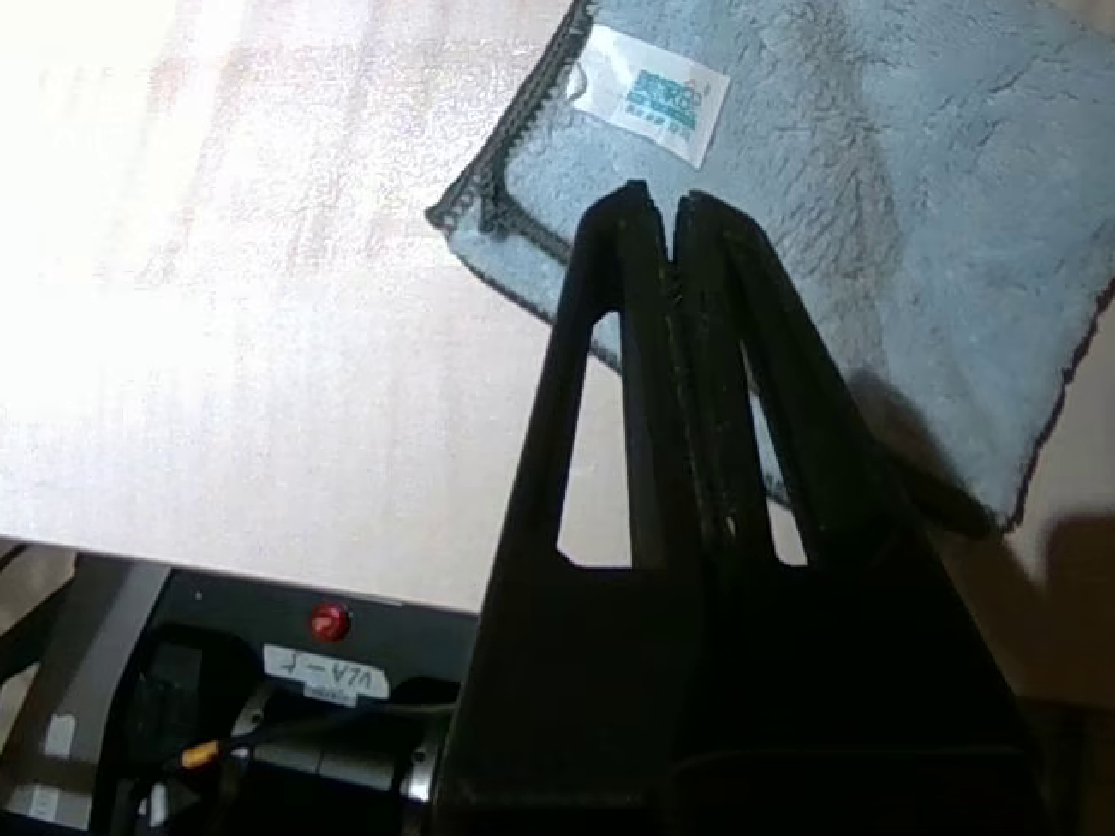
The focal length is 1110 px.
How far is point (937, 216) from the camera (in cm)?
23.8
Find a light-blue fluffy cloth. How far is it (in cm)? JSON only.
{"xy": [954, 148], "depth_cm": 23.9}
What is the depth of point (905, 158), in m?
0.241
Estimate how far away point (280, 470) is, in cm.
28.3
